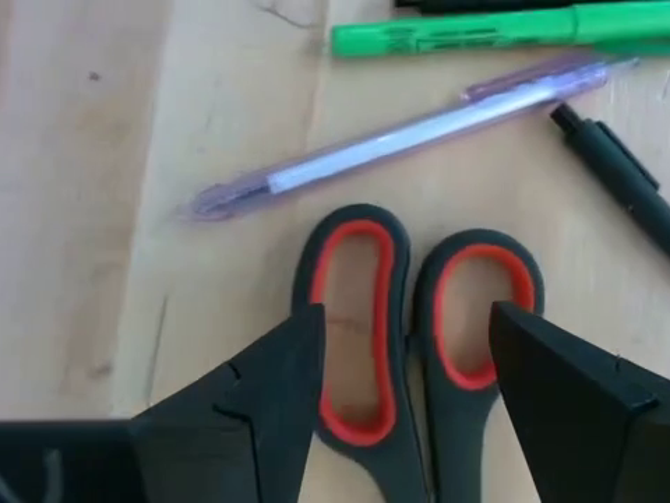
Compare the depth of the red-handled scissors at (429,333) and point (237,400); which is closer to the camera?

I'd say point (237,400).

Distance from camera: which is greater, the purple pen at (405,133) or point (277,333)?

The purple pen at (405,133), I'd say.

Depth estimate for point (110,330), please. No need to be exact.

It's about 13 cm away.

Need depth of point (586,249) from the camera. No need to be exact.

Maybe 14 cm.

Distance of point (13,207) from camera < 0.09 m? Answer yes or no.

No

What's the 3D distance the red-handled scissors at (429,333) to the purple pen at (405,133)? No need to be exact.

6 cm or so.

